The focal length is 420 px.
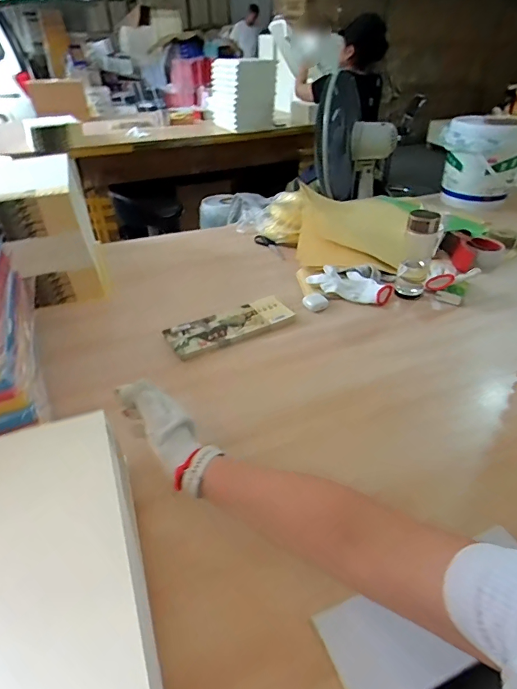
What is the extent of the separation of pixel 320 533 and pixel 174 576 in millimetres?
188

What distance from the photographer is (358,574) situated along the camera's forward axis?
15.10 inches

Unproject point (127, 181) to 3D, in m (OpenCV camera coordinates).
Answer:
(-0.762, -0.952, 2.458)

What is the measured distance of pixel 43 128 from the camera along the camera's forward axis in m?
2.073

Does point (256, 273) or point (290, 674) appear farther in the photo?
point (256, 273)

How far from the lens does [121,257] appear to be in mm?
1105

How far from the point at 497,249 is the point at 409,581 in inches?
38.03

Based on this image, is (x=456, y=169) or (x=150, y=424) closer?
(x=150, y=424)

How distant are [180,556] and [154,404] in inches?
7.13

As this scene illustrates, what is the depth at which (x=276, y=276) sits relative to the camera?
1.086 metres

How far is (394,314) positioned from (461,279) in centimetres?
21.6

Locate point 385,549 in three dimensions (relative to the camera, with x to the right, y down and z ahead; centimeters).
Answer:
(11.3, 18.4, 37.7)

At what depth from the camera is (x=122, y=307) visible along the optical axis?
980 mm

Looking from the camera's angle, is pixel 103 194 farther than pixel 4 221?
Yes

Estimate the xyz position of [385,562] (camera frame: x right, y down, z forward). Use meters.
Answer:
(0.112, 0.193, 0.374)

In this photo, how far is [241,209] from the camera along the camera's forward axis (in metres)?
1.317

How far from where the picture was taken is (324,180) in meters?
1.484

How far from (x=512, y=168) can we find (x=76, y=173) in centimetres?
206.1

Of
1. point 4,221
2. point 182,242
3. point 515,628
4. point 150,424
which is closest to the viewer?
point 515,628

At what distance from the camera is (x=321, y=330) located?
83.4cm

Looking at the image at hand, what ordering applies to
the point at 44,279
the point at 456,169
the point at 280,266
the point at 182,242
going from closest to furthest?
the point at 44,279 → the point at 280,266 → the point at 182,242 → the point at 456,169

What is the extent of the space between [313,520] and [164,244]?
99.0cm

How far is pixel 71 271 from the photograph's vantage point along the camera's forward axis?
36.69 inches
